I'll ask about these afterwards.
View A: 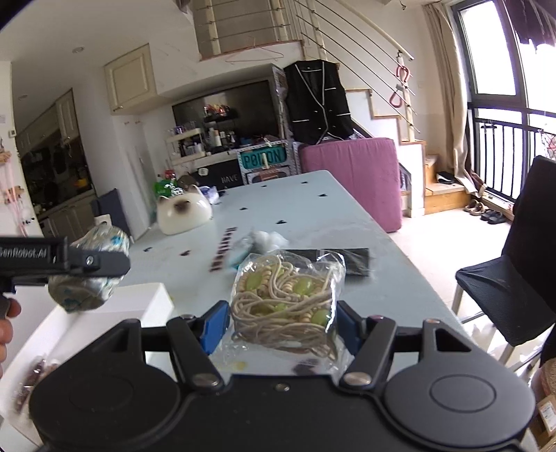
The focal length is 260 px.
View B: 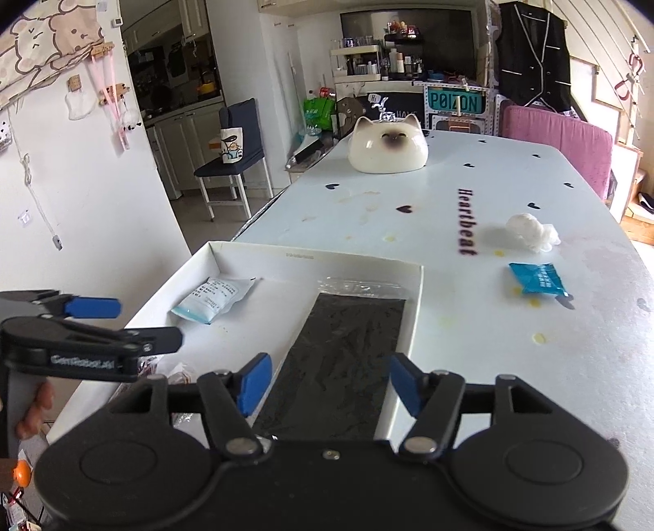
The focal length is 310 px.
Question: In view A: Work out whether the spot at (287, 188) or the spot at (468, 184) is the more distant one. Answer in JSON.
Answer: {"estimate": "spot at (468, 184)"}

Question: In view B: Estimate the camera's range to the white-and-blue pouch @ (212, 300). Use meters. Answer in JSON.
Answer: {"estimate_m": 0.32}

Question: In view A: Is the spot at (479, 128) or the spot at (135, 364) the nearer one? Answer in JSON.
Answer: {"estimate": "spot at (135, 364)"}

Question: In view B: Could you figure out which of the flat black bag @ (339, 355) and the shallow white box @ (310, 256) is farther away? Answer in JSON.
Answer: {"estimate": "shallow white box"}

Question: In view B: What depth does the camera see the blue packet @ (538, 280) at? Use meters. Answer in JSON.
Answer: {"estimate_m": 0.30}

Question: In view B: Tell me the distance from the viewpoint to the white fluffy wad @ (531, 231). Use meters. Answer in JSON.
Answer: {"estimate_m": 0.35}

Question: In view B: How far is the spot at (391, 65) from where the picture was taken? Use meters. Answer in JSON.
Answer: {"estimate_m": 1.53}

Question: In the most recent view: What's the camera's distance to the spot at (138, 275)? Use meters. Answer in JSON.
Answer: {"estimate_m": 1.15}

